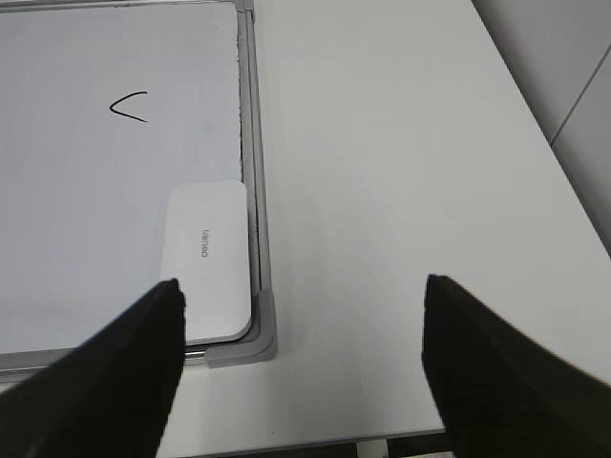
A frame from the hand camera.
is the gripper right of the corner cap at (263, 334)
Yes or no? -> yes
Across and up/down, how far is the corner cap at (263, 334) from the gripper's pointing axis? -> left 2.5 centimeters, down 13.2 centimeters
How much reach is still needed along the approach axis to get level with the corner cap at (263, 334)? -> roughly 15.3 centimeters
